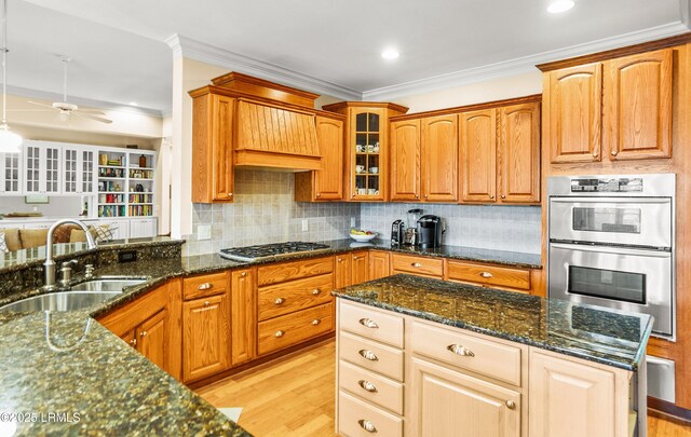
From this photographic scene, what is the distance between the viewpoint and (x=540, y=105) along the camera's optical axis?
134 inches

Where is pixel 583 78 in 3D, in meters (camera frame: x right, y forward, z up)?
(1.70, 2.89, 1.00)

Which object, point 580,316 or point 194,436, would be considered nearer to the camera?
point 194,436

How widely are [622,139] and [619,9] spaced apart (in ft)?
2.85

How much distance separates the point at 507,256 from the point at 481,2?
2.07 meters

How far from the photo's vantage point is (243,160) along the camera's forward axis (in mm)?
3365

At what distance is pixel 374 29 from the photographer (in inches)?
121

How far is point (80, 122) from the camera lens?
6.49 meters

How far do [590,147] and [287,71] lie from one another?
9.05 feet

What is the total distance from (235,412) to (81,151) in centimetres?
620

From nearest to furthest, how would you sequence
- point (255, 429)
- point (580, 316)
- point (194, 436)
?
point (194, 436)
point (580, 316)
point (255, 429)

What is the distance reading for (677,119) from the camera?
8.48 feet

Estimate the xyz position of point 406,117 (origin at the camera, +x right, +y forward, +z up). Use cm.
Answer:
(65, 429, 108)

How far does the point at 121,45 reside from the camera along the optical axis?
12.4 feet

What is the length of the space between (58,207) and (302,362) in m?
6.05

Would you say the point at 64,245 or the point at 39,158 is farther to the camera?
the point at 39,158

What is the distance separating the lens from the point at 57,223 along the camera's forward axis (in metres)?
2.18

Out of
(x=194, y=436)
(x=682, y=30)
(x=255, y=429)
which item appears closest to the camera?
(x=194, y=436)

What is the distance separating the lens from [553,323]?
1.63 meters

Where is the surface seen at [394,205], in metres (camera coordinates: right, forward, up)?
(0.58, 4.79, 0.15)

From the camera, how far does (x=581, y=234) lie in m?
2.92

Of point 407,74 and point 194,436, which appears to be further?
point 407,74

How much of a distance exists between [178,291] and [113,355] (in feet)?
5.51
